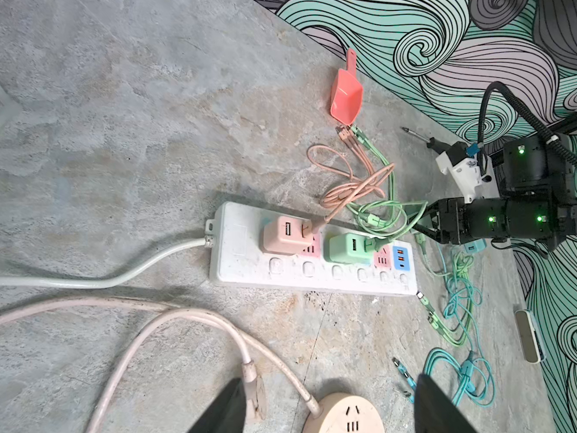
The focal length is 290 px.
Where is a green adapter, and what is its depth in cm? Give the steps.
Location: (350, 247)
Edges: (328, 248), (374, 249)
Size in the image = sqrt((374 - 328)^2 + (249 - 248)^2) = 46 px
Real size: about 5.3 cm
Depth = focal length * real size / size in the image = 290 * 5.3 / 46 = 33.4 cm
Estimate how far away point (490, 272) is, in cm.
67.0
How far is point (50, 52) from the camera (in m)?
0.272
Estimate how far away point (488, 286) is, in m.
0.645
